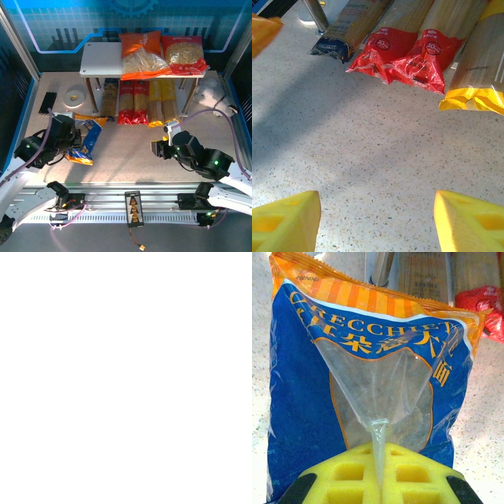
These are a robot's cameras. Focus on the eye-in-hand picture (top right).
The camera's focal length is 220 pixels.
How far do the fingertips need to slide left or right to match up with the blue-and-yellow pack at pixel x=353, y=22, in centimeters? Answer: 3.8 centimeters to the left
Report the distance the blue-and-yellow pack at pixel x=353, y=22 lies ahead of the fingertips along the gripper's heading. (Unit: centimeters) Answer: about 33.2 centimeters
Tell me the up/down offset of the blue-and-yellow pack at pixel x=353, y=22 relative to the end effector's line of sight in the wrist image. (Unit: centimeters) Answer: 6.1 centimeters up
